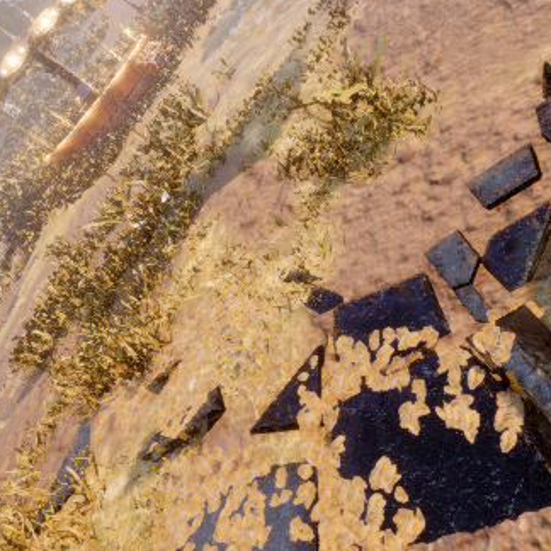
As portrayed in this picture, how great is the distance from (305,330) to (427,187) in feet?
6.26

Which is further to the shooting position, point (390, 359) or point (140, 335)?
point (140, 335)

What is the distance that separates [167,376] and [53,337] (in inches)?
212

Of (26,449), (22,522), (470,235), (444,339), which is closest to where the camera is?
(444,339)

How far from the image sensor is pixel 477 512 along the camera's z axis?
3546mm

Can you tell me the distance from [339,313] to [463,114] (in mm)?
2478

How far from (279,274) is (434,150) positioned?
7.65 ft

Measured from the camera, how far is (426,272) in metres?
4.84

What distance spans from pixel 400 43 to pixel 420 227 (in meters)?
3.44

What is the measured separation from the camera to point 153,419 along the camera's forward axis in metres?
6.76

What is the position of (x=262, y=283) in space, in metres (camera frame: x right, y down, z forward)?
(-0.13, 0.04, 6.70)

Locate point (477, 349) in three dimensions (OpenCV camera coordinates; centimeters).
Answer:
(137, 47, 375)

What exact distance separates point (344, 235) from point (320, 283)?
22.7 inches

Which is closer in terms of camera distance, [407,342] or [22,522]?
[407,342]

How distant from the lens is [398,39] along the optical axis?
719 cm

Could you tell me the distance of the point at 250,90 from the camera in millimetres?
11080

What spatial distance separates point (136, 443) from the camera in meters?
6.79

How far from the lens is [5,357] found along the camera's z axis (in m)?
14.8

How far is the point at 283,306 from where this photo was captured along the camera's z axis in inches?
237

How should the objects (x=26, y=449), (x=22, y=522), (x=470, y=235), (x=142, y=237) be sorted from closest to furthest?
(x=470, y=235) → (x=22, y=522) → (x=26, y=449) → (x=142, y=237)

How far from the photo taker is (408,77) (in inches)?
265

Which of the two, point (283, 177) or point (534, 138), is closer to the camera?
point (534, 138)

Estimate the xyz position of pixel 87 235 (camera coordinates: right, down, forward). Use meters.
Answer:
(-4.66, -1.11, 13.97)
